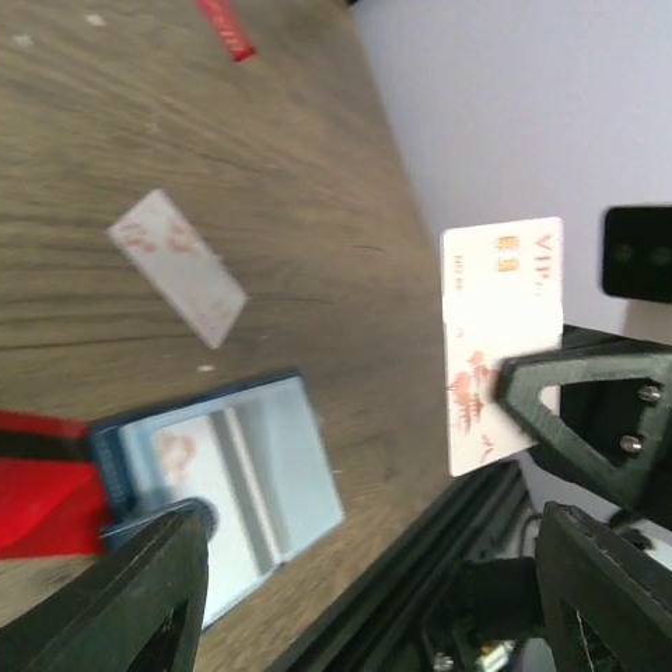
If a portrait-mode effect kept the foreground crisp and blurred the background, which of the white VIP card near (154, 234) or the white credit card near (501, 273) would end up sharper?
Answer:
the white credit card
Trading the positions of the white credit card near (501, 273) and the white VIP card near (154, 234), which of them, the white credit card near (501, 273) or the white VIP card near (154, 234), moves to the left?
Answer:
the white credit card
Suppose a caption reads 'the white VIP card near (154, 234) appears on the right side of the white credit card near (501, 273)'. Is the caption correct?
Answer:
no
